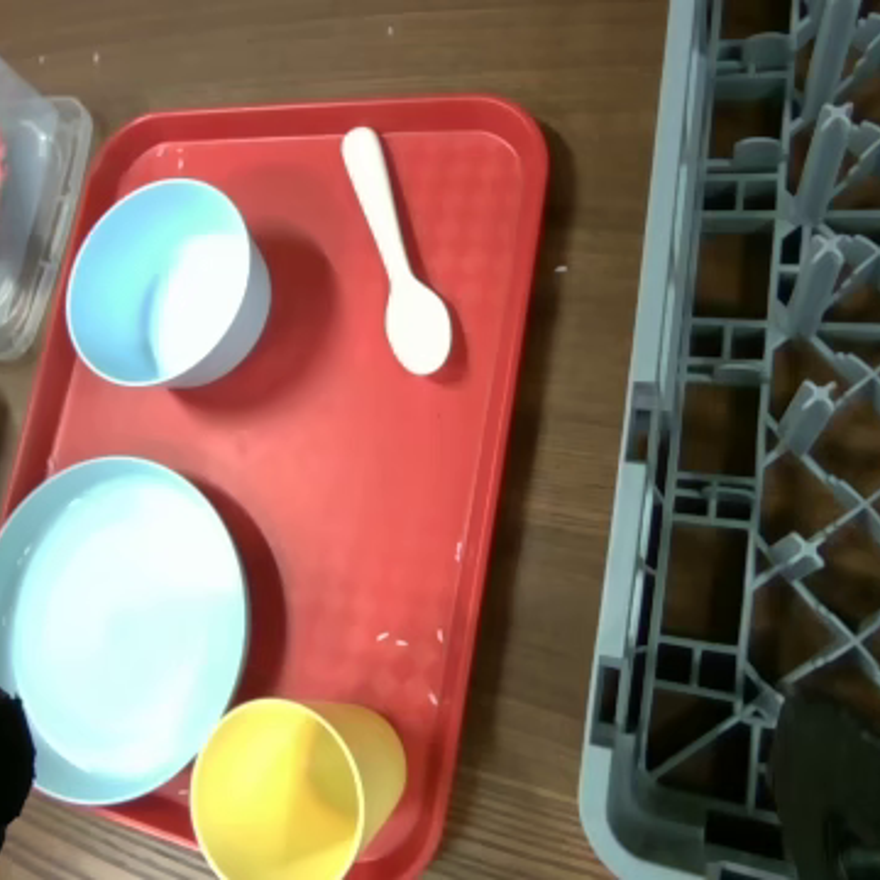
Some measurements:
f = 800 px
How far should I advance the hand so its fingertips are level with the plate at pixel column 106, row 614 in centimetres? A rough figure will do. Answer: 29
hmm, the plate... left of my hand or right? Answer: left
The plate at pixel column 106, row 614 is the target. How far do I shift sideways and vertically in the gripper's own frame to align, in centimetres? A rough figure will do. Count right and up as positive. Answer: (-16, -20)
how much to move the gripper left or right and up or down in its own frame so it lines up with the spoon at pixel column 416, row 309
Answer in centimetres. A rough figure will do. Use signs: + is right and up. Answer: (1, -4)
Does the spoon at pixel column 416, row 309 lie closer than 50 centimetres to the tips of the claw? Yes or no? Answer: Yes.
